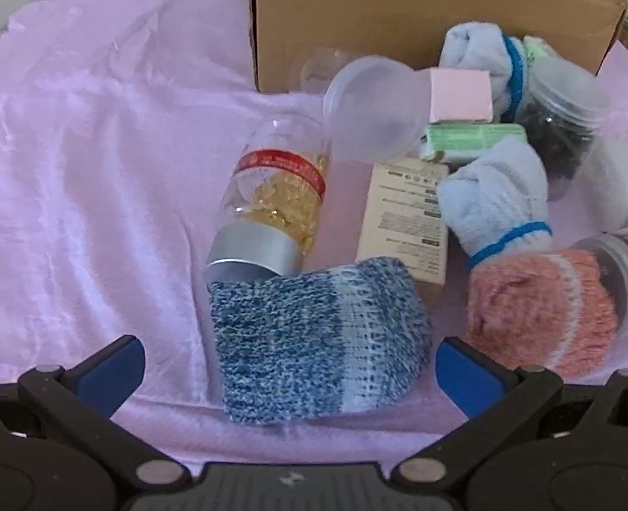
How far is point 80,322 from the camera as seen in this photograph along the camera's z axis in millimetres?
185

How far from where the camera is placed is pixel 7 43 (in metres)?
0.342

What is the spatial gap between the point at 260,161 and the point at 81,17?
13.38 inches

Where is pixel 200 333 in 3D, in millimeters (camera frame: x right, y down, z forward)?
(-49, 34, 189)

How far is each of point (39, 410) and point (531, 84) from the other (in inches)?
10.24

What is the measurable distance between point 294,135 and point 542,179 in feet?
0.402

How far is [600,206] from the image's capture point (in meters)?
0.240

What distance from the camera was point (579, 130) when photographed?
206 mm

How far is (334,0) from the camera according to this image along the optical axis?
0.236 metres

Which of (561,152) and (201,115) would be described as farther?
(201,115)

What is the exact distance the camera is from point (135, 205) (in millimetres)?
228

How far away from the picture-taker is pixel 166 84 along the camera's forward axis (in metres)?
0.296

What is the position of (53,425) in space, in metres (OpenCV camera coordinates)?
(-0.050, 0.033, 0.071)

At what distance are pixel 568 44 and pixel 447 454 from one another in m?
0.329

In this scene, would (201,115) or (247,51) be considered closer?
(201,115)

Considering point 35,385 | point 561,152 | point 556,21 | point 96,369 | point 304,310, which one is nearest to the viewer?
point 35,385

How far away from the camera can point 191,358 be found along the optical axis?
0.182 meters

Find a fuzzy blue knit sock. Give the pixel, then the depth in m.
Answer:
[317,341], 0.147 m
